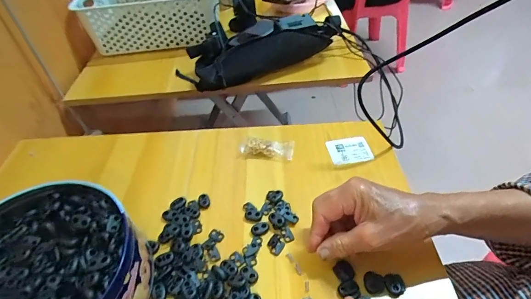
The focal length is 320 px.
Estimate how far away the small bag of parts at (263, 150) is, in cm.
48.3
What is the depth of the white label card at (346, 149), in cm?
48.0
